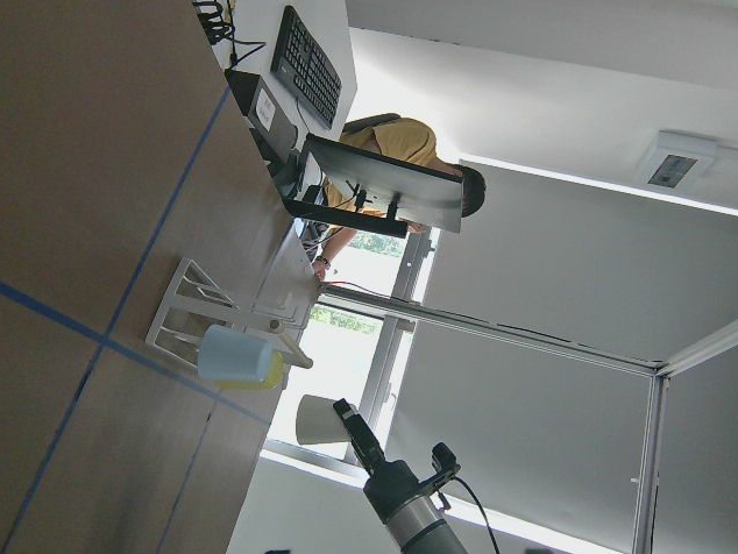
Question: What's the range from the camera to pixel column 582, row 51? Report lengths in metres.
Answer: About 2.129 metres.

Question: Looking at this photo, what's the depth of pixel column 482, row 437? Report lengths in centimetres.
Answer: Depth: 247.3 centimetres.

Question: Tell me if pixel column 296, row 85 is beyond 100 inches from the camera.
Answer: No

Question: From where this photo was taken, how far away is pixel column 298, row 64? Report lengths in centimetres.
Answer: 122.3 centimetres.

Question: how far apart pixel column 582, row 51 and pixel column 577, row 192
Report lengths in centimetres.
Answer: I get 84.4 centimetres.

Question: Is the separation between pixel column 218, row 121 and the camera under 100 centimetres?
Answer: Yes

